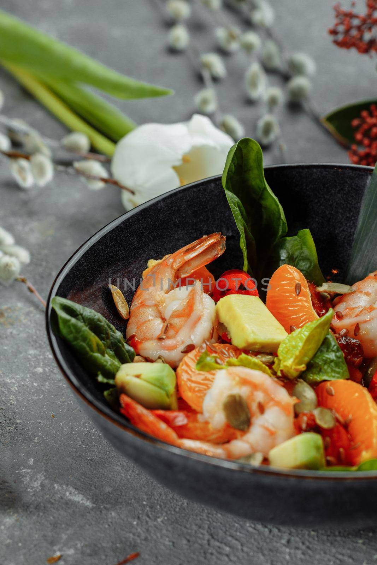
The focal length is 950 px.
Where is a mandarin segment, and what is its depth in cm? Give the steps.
Position in the image: (200, 378)
Edge pixels: (182, 398), (223, 343)
Size in the image = sqrt((223 - 182)^2 + (398 - 343)^2) = 69 px
Real size: about 2.9 cm
Distance = focal length * real size / size in the image = 950 * 2.9 / 69 = 39.9 cm
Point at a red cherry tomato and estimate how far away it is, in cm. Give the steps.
Position in the image: (234, 285)
Edge pixels: (214, 287), (255, 282)
Size in the image = sqrt((255 - 214)^2 + (287 - 282)^2) = 41 px
Real size: about 2.1 cm
Distance = focal length * real size / size in the image = 950 * 2.1 / 41 = 48.7 cm
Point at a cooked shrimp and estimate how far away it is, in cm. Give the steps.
Position in the image: (214, 421)
Edge pixels: (131, 422), (293, 409)
Size in the image = sqrt((293 - 131)^2 + (422 - 409)^2) = 163 px
Real size: about 6.6 cm
Distance = focal length * real size / size in the image = 950 * 6.6 / 163 = 38.5 cm
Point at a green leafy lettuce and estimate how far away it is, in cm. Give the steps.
Position in the image: (264, 218)
Edge pixels: (230, 149), (316, 284)
Size in the image = sqrt((316 - 230)^2 + (284 - 149)^2) = 160 px
Real size: about 8.2 cm
Distance = focal length * real size / size in the image = 950 * 8.2 / 160 = 48.7 cm
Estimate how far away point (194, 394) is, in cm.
40.3
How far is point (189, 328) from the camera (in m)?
0.44
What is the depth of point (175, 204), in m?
0.48
